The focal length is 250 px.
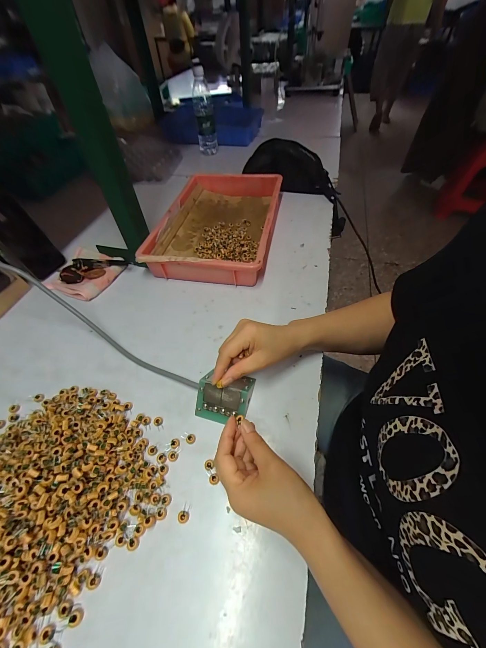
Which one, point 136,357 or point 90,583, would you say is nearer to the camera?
point 90,583

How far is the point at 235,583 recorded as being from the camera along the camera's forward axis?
246mm

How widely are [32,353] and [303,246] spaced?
1.854 ft

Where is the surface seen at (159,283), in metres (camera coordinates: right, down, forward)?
(-0.175, -0.085, 0.527)

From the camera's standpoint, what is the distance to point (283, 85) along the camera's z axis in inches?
57.70

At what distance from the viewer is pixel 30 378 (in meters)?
0.401

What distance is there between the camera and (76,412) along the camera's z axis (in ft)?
1.136

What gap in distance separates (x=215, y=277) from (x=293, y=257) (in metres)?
0.181

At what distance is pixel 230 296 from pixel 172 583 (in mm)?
396

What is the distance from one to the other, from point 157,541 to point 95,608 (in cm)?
7.1

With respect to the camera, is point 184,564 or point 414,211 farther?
point 414,211

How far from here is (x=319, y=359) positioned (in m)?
0.389

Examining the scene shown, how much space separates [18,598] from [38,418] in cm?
18.0

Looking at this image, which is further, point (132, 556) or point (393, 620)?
point (132, 556)

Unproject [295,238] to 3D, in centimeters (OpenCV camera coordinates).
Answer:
(12.2, -20.0, 58.6)

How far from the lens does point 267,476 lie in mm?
241

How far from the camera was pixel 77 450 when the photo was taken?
301 mm

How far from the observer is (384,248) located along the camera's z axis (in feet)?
5.681

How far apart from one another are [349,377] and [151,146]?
1.118 m

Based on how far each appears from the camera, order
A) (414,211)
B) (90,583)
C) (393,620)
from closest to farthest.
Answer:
(393,620)
(90,583)
(414,211)

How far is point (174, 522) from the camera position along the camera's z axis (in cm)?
27.8

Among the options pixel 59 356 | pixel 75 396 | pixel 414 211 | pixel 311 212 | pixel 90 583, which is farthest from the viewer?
pixel 414 211

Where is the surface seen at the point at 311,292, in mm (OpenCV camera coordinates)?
(131, -60, 478)
